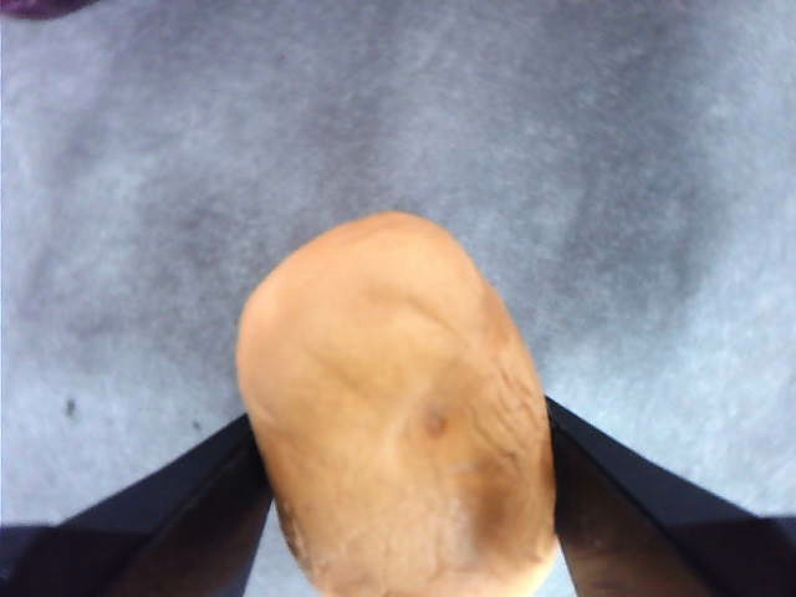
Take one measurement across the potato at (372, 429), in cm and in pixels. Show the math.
Actual size ≈ 5.1 cm
Endpoints: (265, 462), (538, 379)
Size in pixels = √((538 − 265)² + (462 − 379)²) = 285 px
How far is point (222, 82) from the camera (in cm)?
12.9
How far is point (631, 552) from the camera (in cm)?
8.6
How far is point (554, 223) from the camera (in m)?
0.148
